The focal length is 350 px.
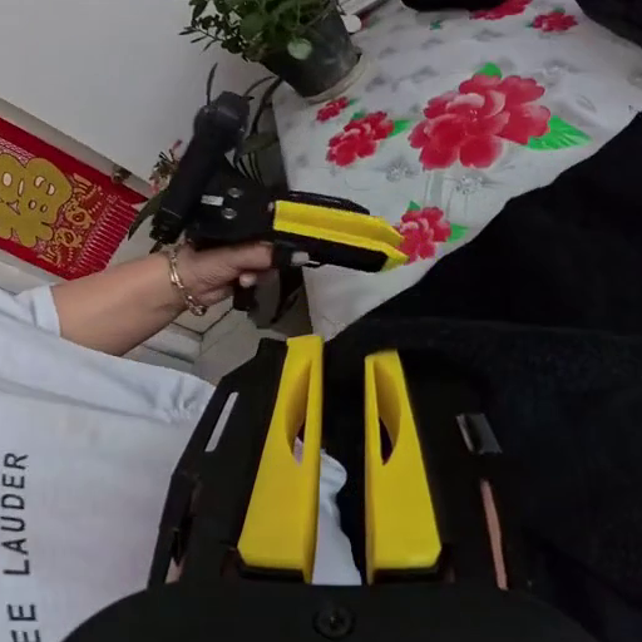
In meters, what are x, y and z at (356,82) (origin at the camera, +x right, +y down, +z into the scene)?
(0.085, -0.578, 0.747)

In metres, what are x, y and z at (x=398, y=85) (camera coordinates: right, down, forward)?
(0.157, -0.487, 0.634)

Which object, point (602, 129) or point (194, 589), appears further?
point (602, 129)

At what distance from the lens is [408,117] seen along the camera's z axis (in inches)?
22.29

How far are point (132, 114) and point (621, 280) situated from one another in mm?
1586

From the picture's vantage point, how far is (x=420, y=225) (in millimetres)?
449

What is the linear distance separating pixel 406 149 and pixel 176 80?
1.083 meters

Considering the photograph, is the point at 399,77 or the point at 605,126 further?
the point at 399,77

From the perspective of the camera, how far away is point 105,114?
1140 millimetres

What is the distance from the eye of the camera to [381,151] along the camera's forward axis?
1.870ft

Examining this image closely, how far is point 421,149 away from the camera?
50.9 centimetres

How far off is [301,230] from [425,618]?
243mm

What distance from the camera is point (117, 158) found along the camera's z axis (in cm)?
130.3

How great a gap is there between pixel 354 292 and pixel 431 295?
0.398 ft

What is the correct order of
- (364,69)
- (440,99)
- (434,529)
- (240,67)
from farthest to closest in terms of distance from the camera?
(240,67) → (364,69) → (440,99) → (434,529)

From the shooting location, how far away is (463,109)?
486 mm

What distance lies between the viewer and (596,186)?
0.948 feet

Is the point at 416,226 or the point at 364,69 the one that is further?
the point at 364,69

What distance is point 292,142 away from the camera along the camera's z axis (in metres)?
0.806

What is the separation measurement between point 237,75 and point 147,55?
35.0cm

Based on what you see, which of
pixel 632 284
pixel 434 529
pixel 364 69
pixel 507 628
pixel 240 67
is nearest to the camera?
pixel 507 628

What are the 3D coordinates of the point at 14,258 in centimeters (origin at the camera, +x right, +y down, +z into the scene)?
(-176.3, -39.4, 156.8)

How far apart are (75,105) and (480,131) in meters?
1.488
